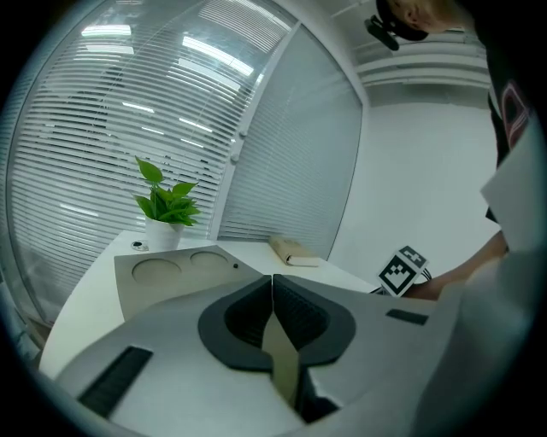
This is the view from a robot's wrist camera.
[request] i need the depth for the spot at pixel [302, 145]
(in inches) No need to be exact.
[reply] 26
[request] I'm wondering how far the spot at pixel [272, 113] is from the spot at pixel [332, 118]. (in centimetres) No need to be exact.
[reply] 57
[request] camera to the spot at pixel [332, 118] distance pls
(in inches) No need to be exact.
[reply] 30
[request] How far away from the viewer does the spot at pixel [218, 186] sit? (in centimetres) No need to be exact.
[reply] 45
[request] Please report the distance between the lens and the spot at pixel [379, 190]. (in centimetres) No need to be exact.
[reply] 97
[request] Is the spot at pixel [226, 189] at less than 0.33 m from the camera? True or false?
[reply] False.
